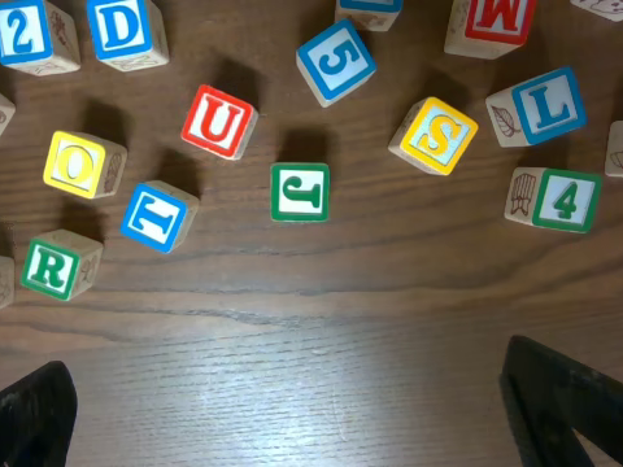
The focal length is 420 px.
Which of the red-framed cube seen at 222,117 or the yellow-faced cube seen at 87,160 would come nearer the other if slid leftward in the camera's view?

the red-framed cube

If you had to point to where the yellow-faced cube seen at 87,160 is, would you point left or right of centre?

left

